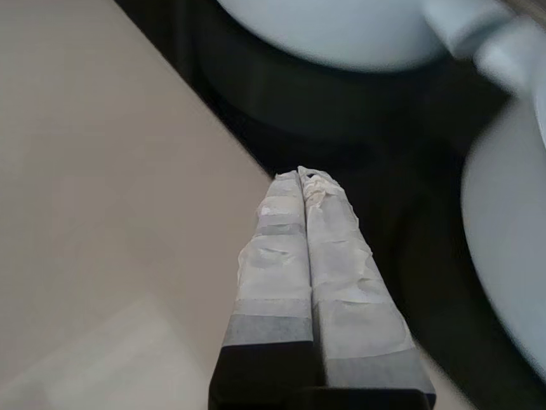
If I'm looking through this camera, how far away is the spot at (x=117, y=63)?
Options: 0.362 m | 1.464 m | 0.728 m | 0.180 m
0.362 m
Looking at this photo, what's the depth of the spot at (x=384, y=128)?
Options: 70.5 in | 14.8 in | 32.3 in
14.8 in
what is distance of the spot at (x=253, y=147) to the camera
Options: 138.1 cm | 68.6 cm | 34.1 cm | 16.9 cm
34.1 cm
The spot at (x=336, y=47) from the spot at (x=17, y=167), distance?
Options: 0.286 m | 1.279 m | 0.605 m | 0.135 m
0.286 m
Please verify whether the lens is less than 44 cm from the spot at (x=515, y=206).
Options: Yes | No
Yes
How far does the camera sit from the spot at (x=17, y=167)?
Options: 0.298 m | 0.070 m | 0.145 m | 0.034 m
0.298 m
